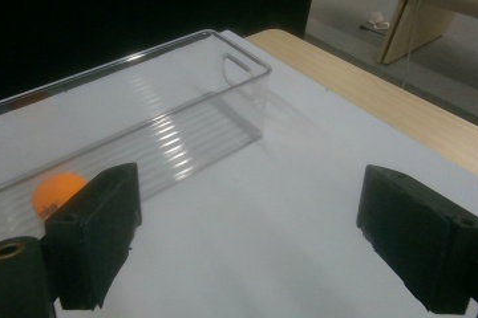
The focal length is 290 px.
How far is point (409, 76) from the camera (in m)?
1.49
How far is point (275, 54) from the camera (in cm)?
42.9
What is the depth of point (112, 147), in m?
0.19
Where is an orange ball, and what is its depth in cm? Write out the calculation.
Position in the image: (57, 188)
Endpoints: (33, 209), (74, 174)
Size in pixels = √((74 - 33)² + (209 - 174)²) = 54 px
Actual size ≈ 3.6 cm
Depth = focal length · actual size / size in pixels = 290 · 3.6 / 54 = 19.3 cm
